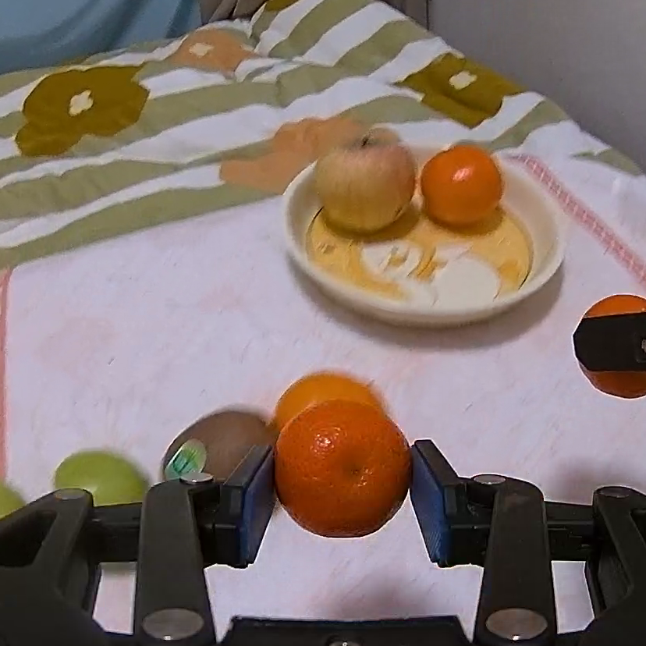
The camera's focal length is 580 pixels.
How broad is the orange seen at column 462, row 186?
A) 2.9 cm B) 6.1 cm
B
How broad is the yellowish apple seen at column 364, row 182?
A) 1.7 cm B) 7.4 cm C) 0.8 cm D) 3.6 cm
B
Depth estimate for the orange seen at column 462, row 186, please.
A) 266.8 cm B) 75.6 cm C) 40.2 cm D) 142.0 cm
C
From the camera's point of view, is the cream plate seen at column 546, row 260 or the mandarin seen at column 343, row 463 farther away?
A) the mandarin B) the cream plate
B
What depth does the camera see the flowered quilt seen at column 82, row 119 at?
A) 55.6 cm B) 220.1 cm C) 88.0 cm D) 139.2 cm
C
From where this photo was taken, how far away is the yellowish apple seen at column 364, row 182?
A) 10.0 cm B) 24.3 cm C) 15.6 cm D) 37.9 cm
D
